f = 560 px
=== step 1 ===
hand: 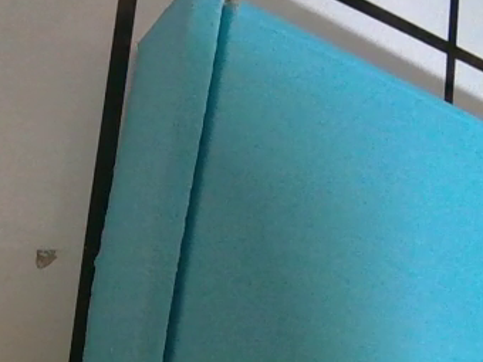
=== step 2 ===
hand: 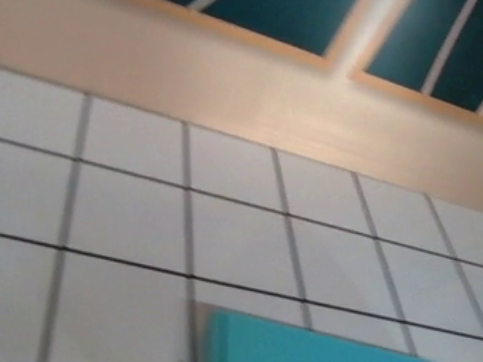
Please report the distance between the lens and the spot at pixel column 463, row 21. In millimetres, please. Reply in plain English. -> It's about 536 millimetres away.
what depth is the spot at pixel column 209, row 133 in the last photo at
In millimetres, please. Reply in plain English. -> Depth: 581 millimetres.
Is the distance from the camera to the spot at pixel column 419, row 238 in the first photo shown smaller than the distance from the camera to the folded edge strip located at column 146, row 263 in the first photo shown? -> no
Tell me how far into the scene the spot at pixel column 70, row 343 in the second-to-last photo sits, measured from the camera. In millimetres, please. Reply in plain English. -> 99 millimetres.
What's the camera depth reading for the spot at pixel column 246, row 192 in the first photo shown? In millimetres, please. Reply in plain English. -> 94 millimetres.
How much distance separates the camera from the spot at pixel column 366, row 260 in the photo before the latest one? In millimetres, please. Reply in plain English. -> Somewhere near 109 millimetres.
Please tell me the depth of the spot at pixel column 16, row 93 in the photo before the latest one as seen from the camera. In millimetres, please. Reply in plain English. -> 100 millimetres from the camera.
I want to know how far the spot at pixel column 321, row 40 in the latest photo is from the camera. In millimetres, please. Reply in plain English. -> The camera is 534 millimetres from the spot at pixel column 321, row 40 in the latest photo.
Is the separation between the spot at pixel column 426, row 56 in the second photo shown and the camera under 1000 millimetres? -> yes
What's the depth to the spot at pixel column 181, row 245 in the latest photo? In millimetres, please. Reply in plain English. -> 450 millimetres.
